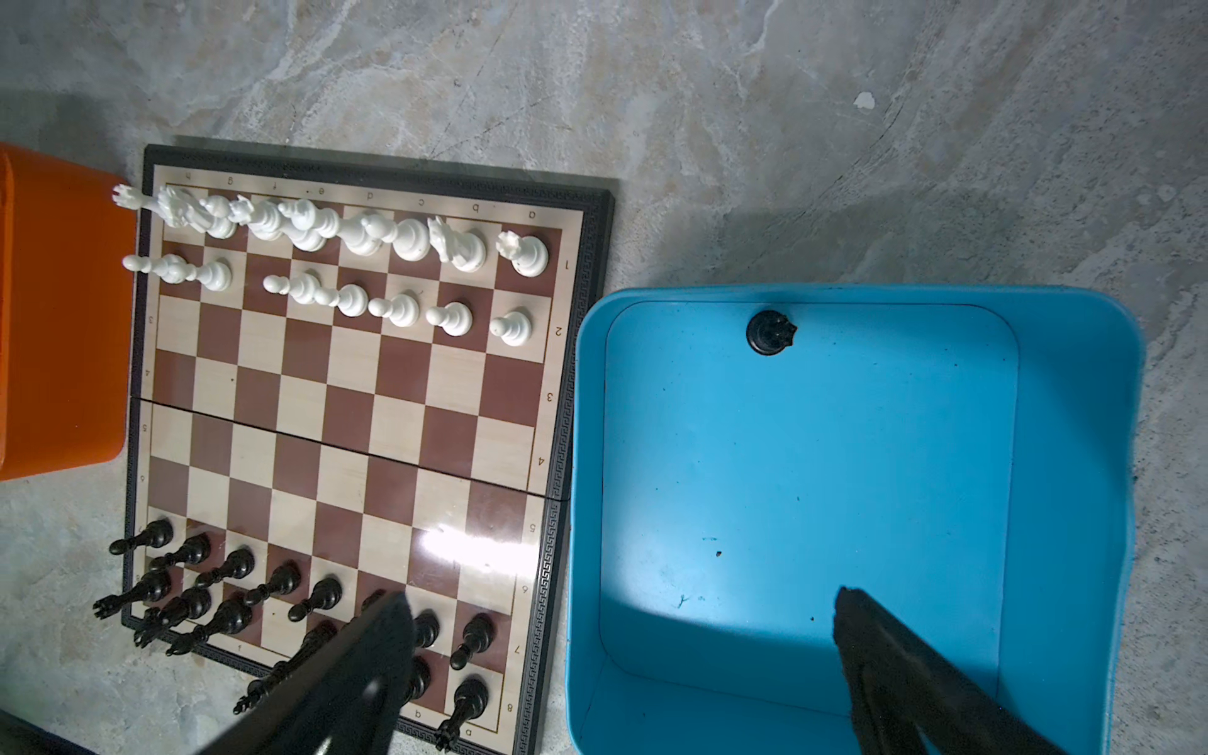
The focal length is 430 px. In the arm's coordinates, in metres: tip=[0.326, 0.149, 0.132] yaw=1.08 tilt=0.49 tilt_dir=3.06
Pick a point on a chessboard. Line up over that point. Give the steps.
Chessboard: at (358, 447)
Going straight down, the gripper lands at: (666, 471)
Error right in the picture ≈ -0.169 m
Error up in the picture ≈ 0.009 m
Picture right, in the arm's axes = (cos(yaw), sin(yaw)) = (cos(1.08), sin(1.08)) = (0.471, 0.882)
Picture up, in the arm's axes = (-sin(yaw), cos(yaw)) = (-0.882, 0.471)
Move = error right × picture right + error up × picture up = -0.169 × (0.471, 0.882) + 0.009 × (-0.882, 0.471) = (-0.088, -0.145) m
Target = tip + move = (0.326, 0.149) + (-0.088, -0.145) = (0.238, 0.004) m
Distance to move = √((-0.088)² + (-0.145)²) = 0.170 m
Lined up before moving (within 0.02 m)? 0.170 ≥ 0.02, so no
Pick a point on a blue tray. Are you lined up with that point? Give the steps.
Blue tray: at (908, 460)
Going straight down, the gripper lands at: (666, 471)
Error right in the picture ≈ 0.109 m
Error up in the picture ≈ 0.010 m
Picture right, in the arm's axes = (cos(yaw), sin(yaw)) = (cos(1.08), sin(1.08)) = (0.471, 0.882)
Picture up, in the arm's axes = (-sin(yaw), cos(yaw)) = (-0.882, 0.471)
Move = error right × picture right + error up × picture up = 0.109 × (0.471, 0.882) + 0.010 × (-0.882, 0.471) = (0.043, 0.101) m
Target = tip + move = (0.326, 0.149) + (0.043, 0.101) = (0.369, 0.250) m
Distance to move = √(0.043² + 0.101²) = 0.110 m
Lined up (within 0.02 m)? 0.110 ≥ 0.02, so no
